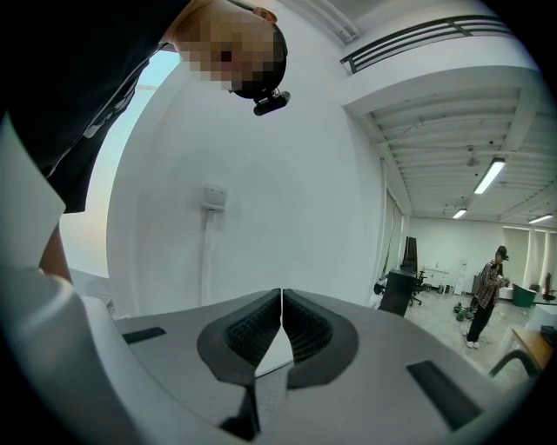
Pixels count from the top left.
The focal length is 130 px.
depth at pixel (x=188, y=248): 41.5 centimeters
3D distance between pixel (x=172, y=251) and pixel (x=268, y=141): 62.1 centimeters
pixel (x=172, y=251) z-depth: 38.2 centimeters
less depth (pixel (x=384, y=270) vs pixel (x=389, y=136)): pixel (x=389, y=136)
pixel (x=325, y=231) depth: 83.9 centimeters
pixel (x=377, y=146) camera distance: 140.1 centimeters
